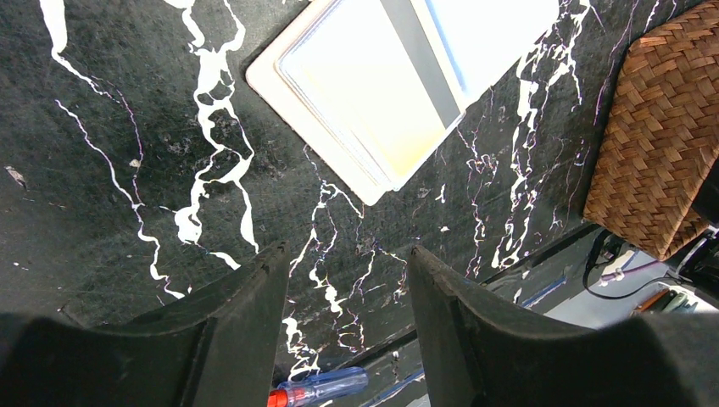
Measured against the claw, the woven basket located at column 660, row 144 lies right.
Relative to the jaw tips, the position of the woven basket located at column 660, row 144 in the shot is higher.
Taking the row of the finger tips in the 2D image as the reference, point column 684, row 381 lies below it.
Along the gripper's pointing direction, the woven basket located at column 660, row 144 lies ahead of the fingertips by 5 in.
